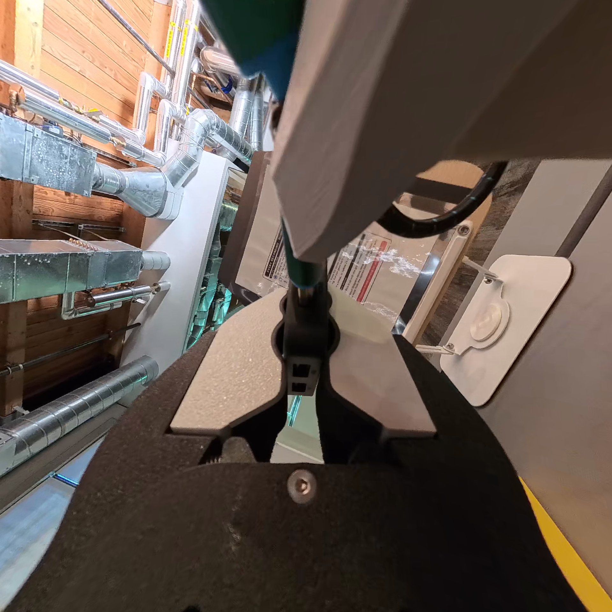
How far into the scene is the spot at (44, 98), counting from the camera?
141.7 cm
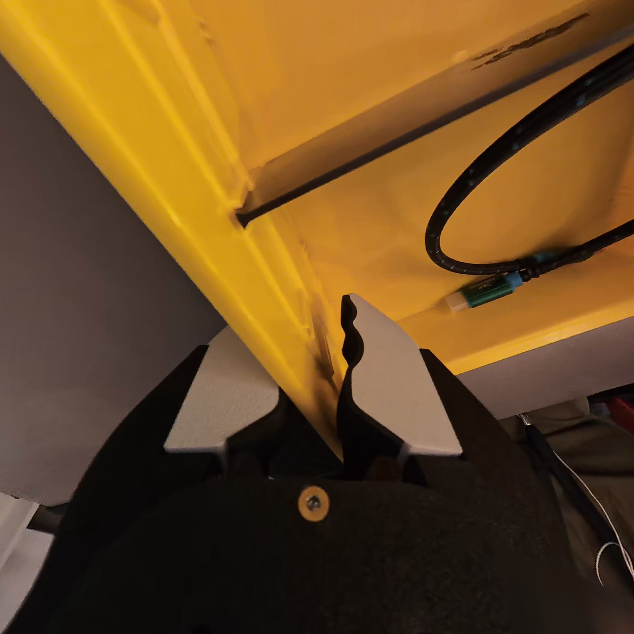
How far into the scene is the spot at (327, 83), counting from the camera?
11.0 cm
